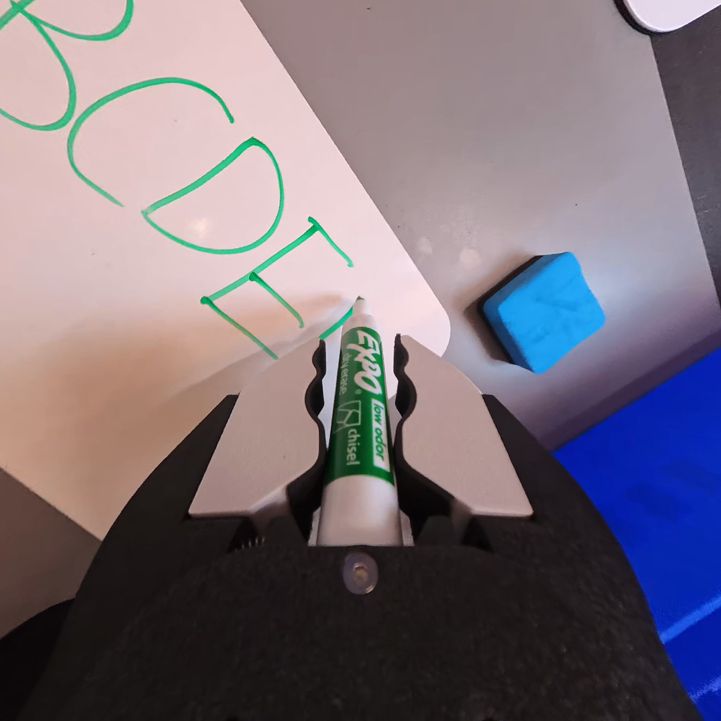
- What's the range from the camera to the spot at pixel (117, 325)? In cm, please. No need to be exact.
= 15
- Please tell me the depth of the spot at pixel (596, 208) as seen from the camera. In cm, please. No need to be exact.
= 18
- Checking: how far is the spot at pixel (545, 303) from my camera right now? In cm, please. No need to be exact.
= 16
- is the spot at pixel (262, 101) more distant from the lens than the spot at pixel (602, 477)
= nope
